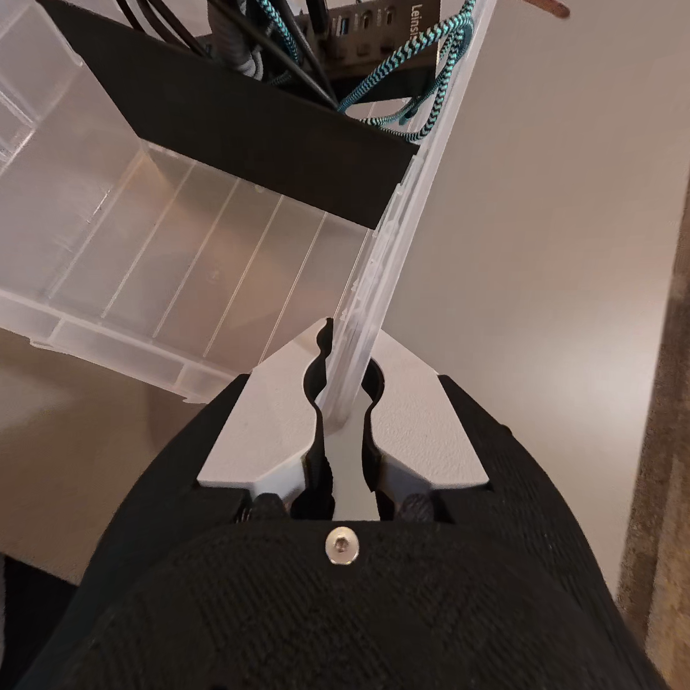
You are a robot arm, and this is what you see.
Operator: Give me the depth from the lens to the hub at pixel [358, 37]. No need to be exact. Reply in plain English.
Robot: The hub at pixel [358, 37] has a depth from the camera of 13 centimeters.
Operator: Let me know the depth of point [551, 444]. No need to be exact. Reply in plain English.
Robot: Point [551, 444] sits 20 centimeters from the camera.
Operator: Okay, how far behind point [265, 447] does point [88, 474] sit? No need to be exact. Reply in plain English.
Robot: Relative to the camera, point [88, 474] is deeper than point [265, 447] by 10 centimeters.
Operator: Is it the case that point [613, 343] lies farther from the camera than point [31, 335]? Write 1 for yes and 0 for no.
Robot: 1
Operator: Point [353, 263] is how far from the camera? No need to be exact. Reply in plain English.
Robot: Point [353, 263] has a depth from the camera of 21 centimeters.
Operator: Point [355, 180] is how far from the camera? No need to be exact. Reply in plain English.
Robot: Point [355, 180] appears at a camera distance of 16 centimeters.
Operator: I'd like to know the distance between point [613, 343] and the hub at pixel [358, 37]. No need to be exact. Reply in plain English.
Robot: The distance of point [613, 343] from the hub at pixel [358, 37] is about 26 centimeters.
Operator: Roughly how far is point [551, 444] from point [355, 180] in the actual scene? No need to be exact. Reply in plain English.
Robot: Measured in 3D, the distance from point [551, 444] to point [355, 180] is 21 centimeters.
